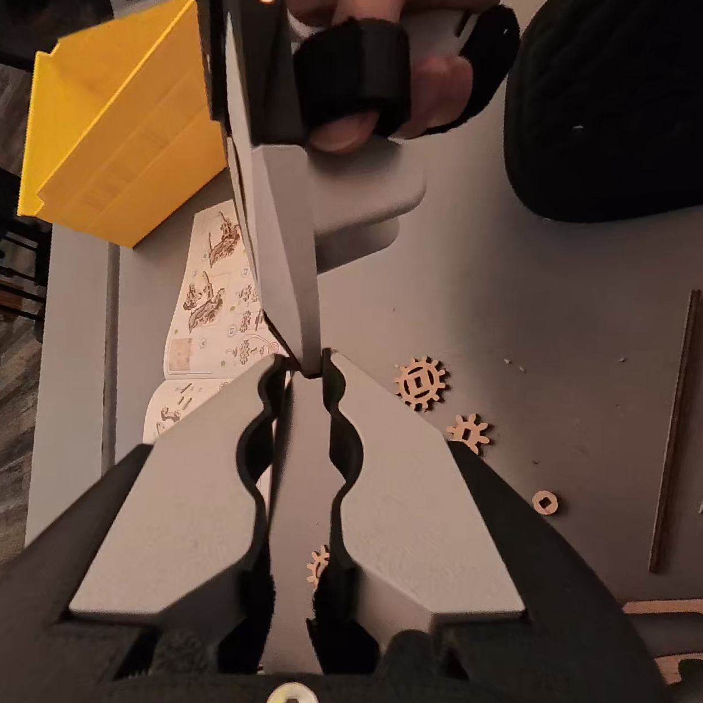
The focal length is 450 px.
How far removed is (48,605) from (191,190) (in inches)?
16.12

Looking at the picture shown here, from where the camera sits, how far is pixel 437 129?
0.657 feet

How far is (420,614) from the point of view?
0.061 meters

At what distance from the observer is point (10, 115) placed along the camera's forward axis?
3836mm

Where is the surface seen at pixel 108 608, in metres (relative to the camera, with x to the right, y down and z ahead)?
(-0.035, 0.037, 0.058)

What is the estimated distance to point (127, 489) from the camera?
0.078 meters

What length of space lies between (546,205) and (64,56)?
1.693ft

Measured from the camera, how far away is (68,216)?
0.399 meters

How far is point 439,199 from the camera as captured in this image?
27.0 cm

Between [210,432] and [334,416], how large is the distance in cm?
2.8

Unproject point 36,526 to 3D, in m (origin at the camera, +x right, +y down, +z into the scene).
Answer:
(-0.337, 0.188, 0.431)

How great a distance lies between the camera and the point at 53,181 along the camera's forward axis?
0.359 meters

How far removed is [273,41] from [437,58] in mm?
69

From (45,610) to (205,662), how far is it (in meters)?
0.025

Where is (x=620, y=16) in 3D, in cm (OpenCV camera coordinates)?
(11.1, -13.9, 22.1)

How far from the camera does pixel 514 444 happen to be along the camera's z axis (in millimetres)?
208

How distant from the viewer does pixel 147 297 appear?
421 mm
